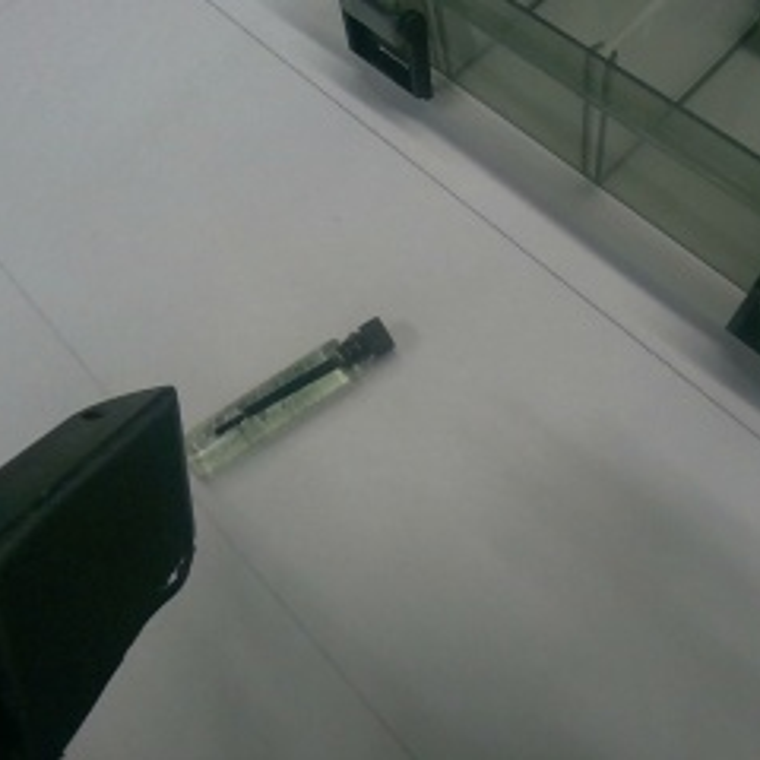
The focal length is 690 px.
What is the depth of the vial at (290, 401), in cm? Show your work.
Actual size ~ 1.1 cm
Edges: (273, 374), (301, 417)
Apparent size = sqrt((301 - 273)**2 + (417 - 374)**2) = 51 px
Distance from the camera = focal length * actual size / apparent size = 690 * 1.1 / 51 = 14.9 cm
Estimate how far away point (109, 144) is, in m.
0.19
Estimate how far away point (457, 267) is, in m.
0.16
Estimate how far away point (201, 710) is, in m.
0.14
